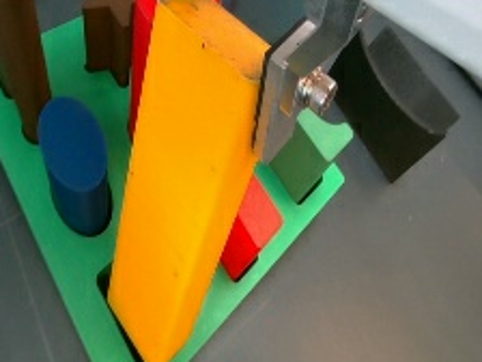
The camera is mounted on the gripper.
With y measured upward from the image's bottom edge, is the y of the short red block located at column 257, row 220 greater than the y of the brown block located at column 108, row 9? -> no
The green board located at column 76, row 261 would fall on which page of a book spread, right or left, if the image is printed as-is? -> left
If the short red block located at column 257, row 220 is pushed straight away from the brown block located at column 108, row 9, which way does the short red block located at column 257, row 220 slide in the image, right or left? -> right
Does nudging the short red block located at column 257, row 220 toward the left edge of the picture mean closing in on the blue cylinder located at column 74, row 147 sideways? -> yes
